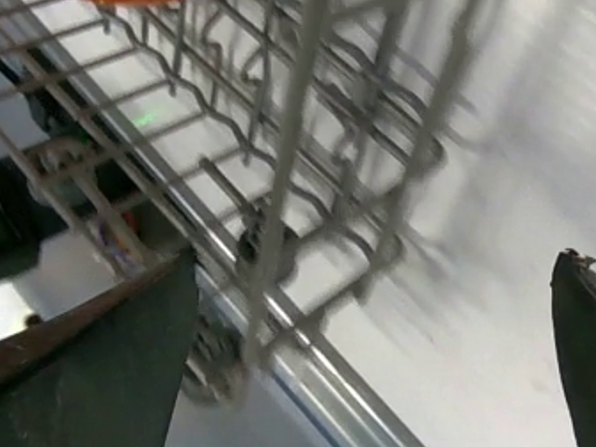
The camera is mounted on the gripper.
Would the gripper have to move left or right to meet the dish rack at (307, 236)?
The dish rack at (307, 236)? left.

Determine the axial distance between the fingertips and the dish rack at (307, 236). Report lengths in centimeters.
Roughly 10.1 centimeters.

